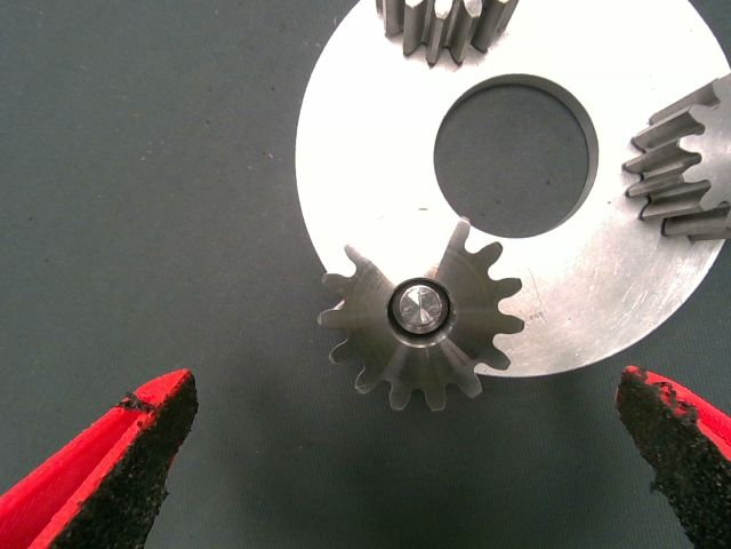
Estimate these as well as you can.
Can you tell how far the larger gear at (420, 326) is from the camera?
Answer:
0.113 metres.
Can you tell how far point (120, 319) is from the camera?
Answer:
0.155 metres.
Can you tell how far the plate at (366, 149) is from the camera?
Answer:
0.142 metres.
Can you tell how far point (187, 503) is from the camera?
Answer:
0.157 metres.
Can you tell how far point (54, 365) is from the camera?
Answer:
0.157 metres.
